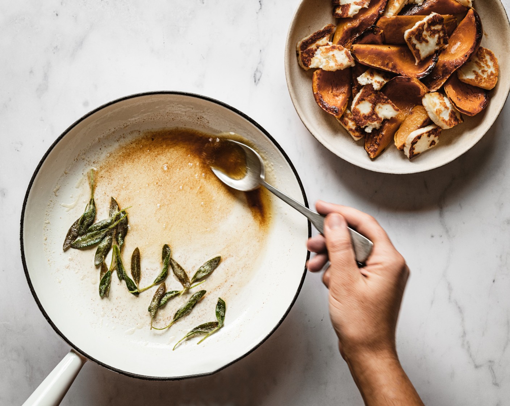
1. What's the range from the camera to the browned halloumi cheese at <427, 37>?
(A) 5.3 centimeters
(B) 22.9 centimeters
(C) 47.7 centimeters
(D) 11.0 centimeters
C
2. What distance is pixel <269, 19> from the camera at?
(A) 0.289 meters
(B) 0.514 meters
B
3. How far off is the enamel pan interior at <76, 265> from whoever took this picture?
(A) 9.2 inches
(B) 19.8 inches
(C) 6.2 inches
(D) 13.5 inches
B
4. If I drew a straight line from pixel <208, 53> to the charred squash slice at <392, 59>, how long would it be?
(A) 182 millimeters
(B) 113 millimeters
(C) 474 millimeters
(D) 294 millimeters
A
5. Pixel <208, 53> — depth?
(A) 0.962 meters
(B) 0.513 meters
B
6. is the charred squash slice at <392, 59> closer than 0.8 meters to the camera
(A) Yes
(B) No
A
